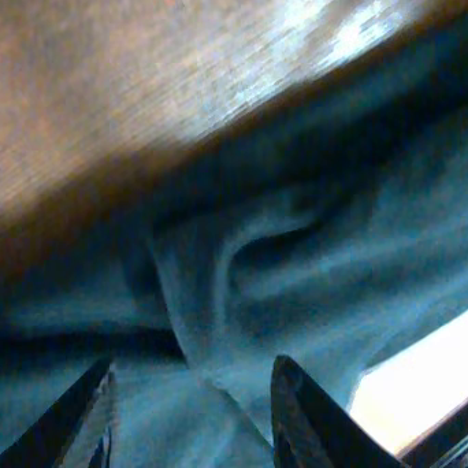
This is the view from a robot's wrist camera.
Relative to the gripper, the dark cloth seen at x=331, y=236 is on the right.
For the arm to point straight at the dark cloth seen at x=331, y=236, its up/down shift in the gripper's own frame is 0.001 m up.
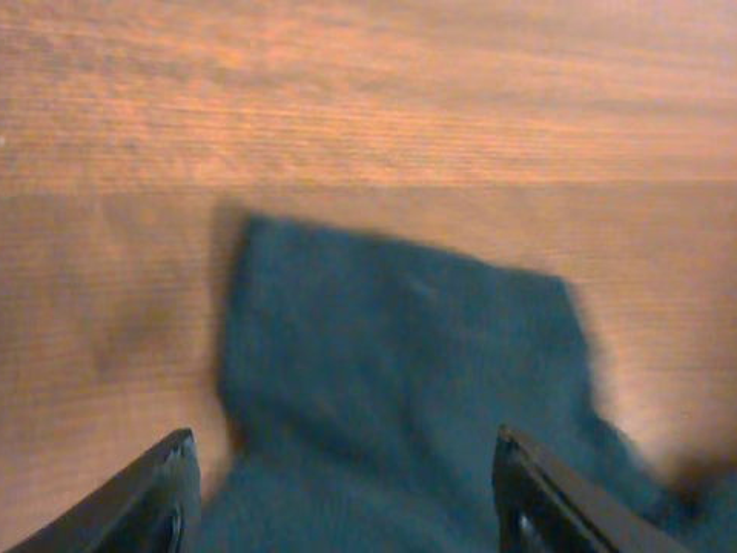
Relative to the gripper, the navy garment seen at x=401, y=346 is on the right.
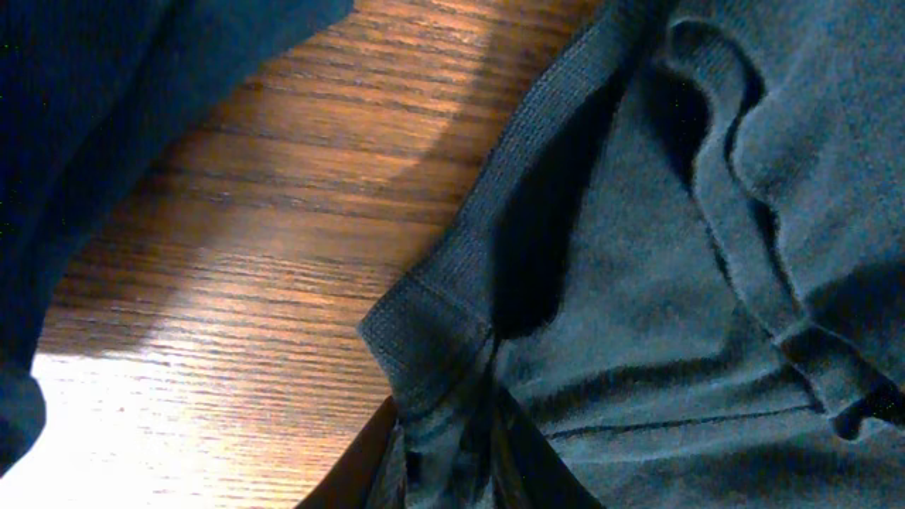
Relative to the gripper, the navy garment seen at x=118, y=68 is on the left.
